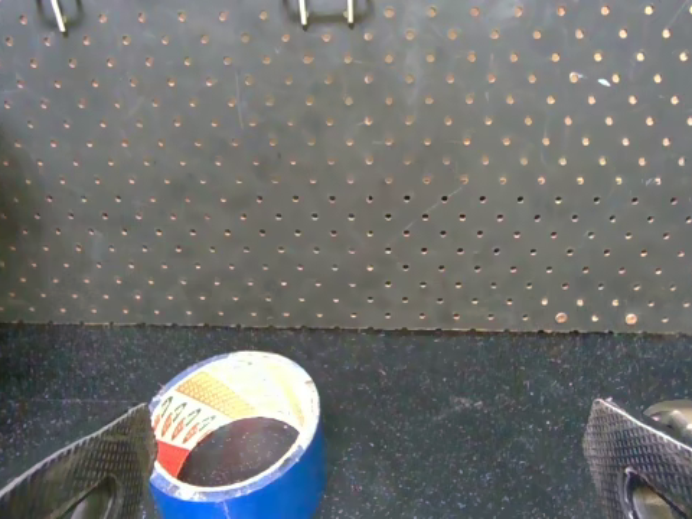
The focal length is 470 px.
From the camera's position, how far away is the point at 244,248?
1.170 feet

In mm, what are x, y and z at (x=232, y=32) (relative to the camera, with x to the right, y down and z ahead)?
(-71, -144, 303)

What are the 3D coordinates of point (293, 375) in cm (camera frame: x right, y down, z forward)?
(-2.9, 6.5, 26.4)

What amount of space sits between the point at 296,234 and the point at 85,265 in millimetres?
171

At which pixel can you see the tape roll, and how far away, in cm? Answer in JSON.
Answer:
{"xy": [237, 431], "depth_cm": 28.6}

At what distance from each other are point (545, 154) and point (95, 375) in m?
0.346

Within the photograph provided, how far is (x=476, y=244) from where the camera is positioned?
33.1 cm

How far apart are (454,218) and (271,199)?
0.130 m

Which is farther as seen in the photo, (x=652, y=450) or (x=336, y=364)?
(x=336, y=364)

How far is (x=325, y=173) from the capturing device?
12.88 inches

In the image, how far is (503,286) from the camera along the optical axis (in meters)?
0.340

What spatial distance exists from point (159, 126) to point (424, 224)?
195 mm

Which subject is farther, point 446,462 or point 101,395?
point 101,395

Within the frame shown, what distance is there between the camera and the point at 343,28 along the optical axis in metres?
0.292

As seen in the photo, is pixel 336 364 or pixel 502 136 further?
pixel 336 364

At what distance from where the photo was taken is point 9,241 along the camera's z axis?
0.376 meters

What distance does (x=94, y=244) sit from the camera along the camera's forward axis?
14.58 inches

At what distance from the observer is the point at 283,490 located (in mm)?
215
